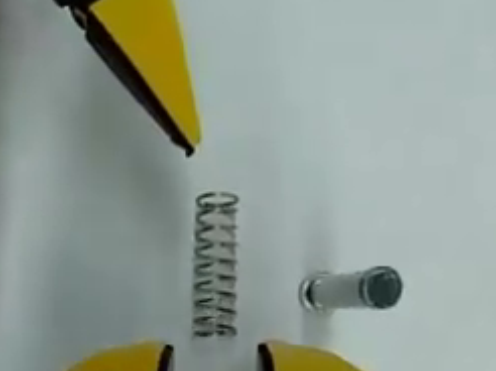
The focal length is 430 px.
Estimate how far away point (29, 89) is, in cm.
18.0
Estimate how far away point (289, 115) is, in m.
0.177
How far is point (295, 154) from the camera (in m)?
0.172
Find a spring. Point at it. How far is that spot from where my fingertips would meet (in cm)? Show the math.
Where the fingertips would meet: at (211, 358), depth ≈ 12.5 cm
Spring: at (216, 206), depth ≈ 16.1 cm
Forward = object depth - fingertip depth = 16.1 - 12.5 = 3.6 cm
Right of the fingertips ≈ 0.3 cm
Down from the fingertips ≈ -4.5 cm
Distance = √(forward² + right² + down²) = √(3.6² + 0.3² + (-4.5)²) = 5.8 cm
